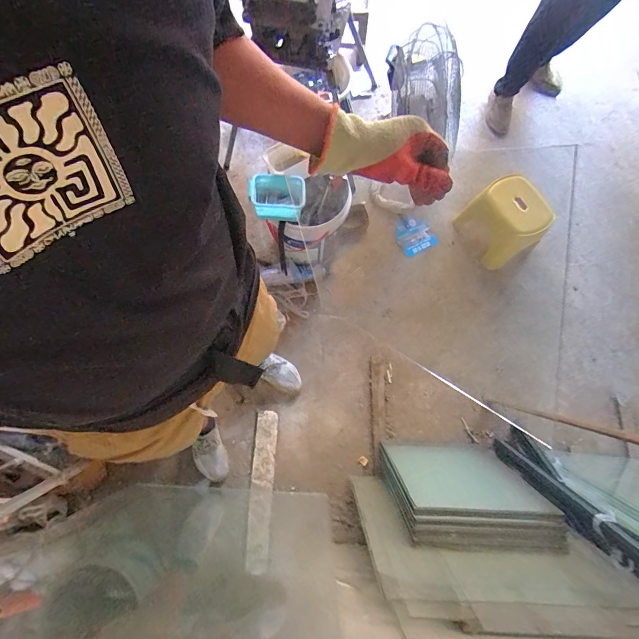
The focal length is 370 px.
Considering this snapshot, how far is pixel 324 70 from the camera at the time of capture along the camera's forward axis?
1.434m

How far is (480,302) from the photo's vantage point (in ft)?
5.217

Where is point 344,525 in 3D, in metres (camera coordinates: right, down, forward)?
(0.087, 0.723, 1.310)

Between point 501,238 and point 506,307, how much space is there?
290 mm

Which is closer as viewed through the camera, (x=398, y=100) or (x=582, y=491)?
(x=582, y=491)

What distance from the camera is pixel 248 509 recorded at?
1339 mm

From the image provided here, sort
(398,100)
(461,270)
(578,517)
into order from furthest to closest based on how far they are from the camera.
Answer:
1. (461,270)
2. (398,100)
3. (578,517)

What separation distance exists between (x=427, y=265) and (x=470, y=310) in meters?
0.263

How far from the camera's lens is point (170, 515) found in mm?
1313

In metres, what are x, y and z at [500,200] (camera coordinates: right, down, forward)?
(0.748, -0.492, 1.540)

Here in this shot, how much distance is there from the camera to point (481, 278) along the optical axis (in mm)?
1610

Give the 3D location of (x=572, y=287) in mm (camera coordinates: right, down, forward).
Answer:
(1092, -137, 1607)

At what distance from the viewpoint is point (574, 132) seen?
195.1 cm

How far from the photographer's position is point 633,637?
755 mm

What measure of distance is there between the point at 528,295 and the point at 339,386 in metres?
0.910

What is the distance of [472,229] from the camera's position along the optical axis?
5.521ft

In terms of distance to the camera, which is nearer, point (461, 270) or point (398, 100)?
point (398, 100)

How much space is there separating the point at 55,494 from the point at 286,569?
2.755 feet

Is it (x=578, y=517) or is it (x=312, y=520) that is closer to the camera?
(x=578, y=517)

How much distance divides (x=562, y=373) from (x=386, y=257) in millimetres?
882

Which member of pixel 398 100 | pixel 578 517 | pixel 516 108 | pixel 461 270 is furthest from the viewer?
pixel 516 108

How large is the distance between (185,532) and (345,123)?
4.487 feet

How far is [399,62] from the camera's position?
1.421 metres
